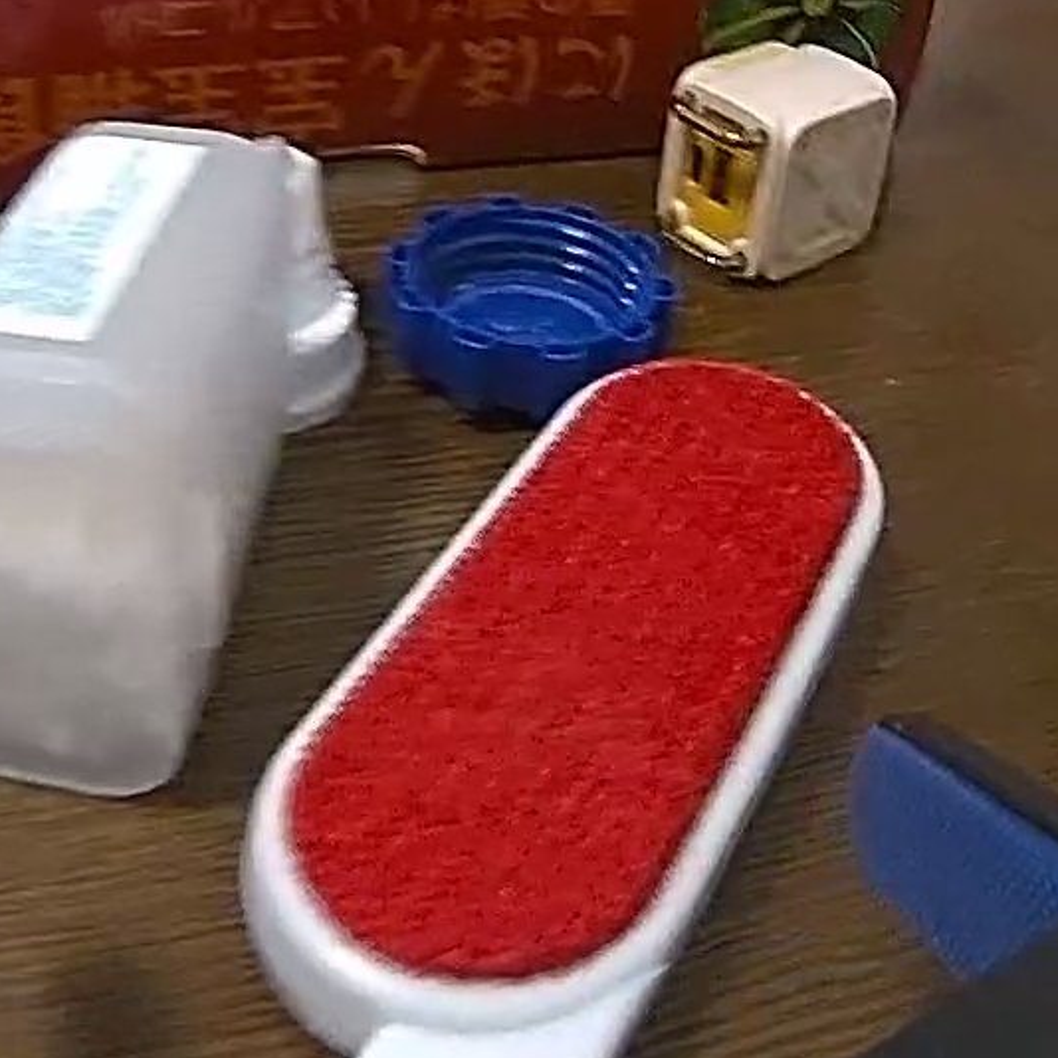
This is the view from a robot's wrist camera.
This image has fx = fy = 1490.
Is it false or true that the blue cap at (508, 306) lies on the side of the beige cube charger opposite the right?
True.

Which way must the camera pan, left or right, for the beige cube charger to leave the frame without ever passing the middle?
Left.

